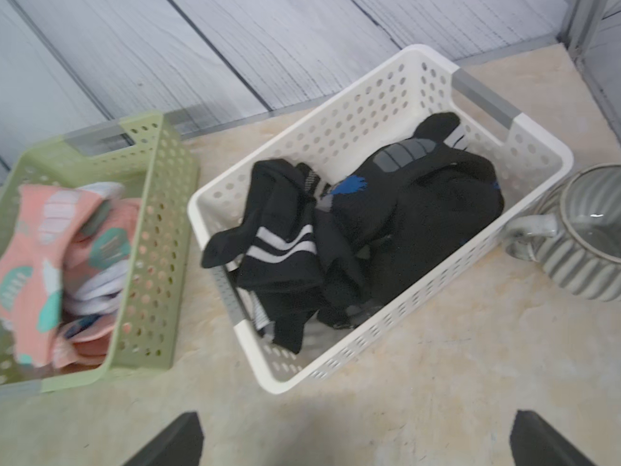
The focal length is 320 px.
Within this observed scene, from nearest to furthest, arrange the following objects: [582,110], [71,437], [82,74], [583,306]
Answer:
[583,306], [582,110], [71,437], [82,74]

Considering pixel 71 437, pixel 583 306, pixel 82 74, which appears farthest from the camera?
pixel 82 74

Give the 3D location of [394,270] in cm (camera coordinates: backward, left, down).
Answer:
(-24.3, -6.8, 2.8)

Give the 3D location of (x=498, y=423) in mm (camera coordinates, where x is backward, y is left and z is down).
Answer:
(-235, -154, 144)

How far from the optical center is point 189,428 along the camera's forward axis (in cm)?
9.1

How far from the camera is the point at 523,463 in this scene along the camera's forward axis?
77 mm

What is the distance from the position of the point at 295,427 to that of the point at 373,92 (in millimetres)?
330

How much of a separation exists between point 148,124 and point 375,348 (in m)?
0.381

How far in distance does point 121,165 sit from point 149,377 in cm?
28.2

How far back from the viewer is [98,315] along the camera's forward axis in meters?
0.383

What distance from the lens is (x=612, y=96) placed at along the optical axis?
0.335 metres

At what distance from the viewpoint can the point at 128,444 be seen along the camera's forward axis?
1.123 feet

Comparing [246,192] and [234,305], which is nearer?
[234,305]

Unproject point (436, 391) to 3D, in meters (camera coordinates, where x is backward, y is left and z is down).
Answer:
(-0.260, -0.111, 0.128)

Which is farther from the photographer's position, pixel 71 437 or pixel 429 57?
pixel 71 437

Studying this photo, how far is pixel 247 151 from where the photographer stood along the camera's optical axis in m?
0.465

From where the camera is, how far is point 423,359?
27.4cm

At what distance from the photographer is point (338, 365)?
0.911ft

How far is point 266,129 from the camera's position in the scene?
1.538 ft

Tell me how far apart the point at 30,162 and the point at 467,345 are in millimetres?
569

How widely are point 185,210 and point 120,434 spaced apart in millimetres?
230

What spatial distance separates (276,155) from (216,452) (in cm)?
27.5

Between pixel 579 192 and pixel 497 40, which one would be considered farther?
pixel 497 40
